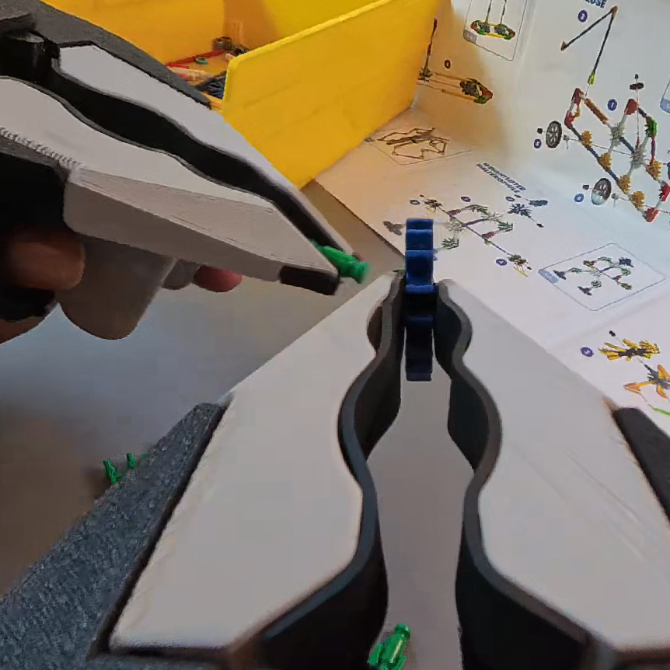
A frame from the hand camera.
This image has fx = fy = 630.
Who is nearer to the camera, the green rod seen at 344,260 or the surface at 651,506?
The surface at 651,506.
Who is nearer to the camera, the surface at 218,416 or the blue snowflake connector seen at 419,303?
The surface at 218,416.
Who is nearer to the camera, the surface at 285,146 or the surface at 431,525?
The surface at 431,525.
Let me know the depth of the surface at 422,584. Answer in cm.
~21.1 centimeters.
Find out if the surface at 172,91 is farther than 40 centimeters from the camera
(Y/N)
N.
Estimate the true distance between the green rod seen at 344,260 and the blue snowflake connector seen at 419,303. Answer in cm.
~3.6 centimeters.
